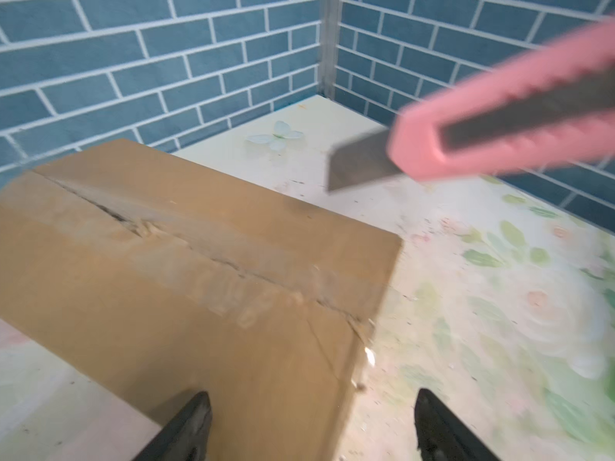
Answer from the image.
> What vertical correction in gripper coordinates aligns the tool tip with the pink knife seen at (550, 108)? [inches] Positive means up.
3.5
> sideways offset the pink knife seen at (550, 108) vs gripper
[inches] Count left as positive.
-2.4
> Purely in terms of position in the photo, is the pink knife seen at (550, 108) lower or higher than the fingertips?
higher
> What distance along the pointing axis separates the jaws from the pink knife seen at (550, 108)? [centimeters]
1.1
